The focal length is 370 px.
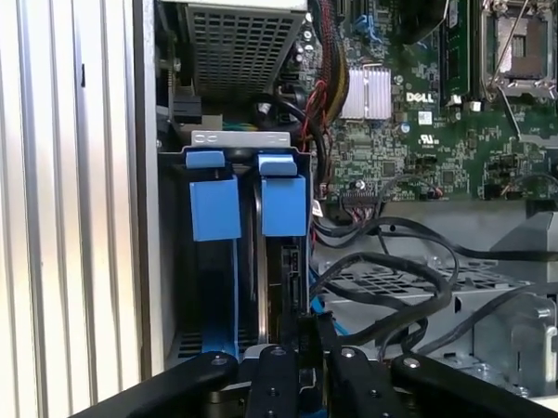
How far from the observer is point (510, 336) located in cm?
21.8

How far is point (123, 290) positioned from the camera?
11.60 inches

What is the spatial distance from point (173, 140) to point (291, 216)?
0.067 meters

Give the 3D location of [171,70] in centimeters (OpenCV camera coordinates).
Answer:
(-5.1, -6.5, 17.3)

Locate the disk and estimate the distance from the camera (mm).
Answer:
(284,205), 167 mm

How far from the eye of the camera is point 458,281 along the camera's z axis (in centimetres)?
27.9

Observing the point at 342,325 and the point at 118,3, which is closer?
the point at 342,325

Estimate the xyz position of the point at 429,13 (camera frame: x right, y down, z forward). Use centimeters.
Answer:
(10.8, -14.0, 26.5)

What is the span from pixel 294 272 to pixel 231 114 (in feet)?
0.542

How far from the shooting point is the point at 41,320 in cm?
28.0

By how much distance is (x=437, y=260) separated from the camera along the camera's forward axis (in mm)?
340

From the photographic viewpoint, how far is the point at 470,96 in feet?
1.068

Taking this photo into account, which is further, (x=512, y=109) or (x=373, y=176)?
(x=512, y=109)

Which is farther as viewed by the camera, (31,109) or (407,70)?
(407,70)

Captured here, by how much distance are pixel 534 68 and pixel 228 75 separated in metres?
0.300

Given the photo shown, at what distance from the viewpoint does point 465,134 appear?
1.115 ft

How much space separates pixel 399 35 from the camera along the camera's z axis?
312 mm

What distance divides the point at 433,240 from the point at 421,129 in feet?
0.333
